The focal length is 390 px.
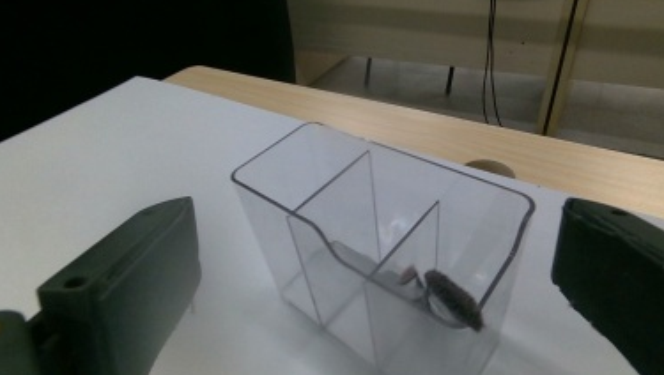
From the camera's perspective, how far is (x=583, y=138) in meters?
1.37

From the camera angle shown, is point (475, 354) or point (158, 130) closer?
point (475, 354)

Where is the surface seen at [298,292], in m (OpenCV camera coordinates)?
(-0.019, 0.061, 0.224)

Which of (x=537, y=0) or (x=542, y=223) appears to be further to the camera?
(x=537, y=0)

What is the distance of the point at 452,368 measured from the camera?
0.499 feet

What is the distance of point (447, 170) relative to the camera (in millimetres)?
172

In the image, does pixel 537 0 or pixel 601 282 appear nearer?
pixel 601 282

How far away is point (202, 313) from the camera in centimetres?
25.2

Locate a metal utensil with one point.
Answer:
[427,289]

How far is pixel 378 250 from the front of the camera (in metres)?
0.25

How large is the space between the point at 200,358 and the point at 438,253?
15.2 centimetres

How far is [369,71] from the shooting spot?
2.00m

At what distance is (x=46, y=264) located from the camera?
0.31 meters

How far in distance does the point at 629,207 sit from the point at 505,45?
1164mm

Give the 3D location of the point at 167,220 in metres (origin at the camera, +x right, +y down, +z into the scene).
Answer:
(-0.033, 0.007, 0.077)

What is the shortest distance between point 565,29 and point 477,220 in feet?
4.22

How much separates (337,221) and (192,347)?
121 mm

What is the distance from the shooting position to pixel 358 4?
58.63 inches
